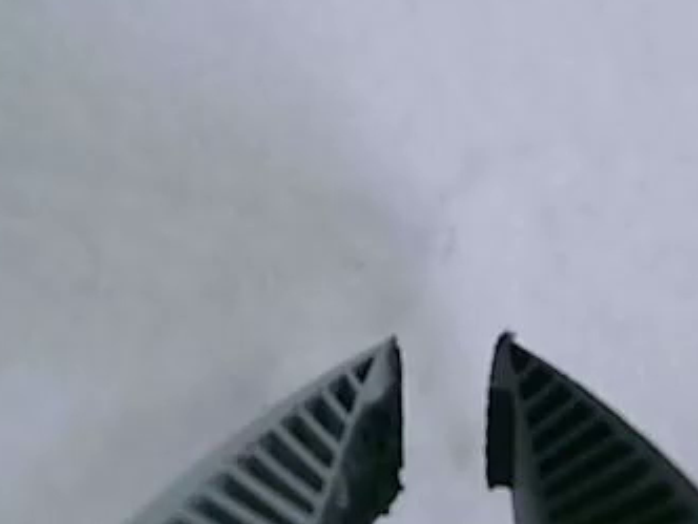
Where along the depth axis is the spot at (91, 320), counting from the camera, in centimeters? 14.9 centimeters
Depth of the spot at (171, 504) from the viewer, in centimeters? 9.9 centimeters
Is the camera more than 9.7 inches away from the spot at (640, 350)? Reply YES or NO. NO
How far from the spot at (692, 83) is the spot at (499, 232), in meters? 0.036 meters
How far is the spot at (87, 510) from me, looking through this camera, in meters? 0.152 meters
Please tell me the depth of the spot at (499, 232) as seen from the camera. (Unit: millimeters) 141 millimeters
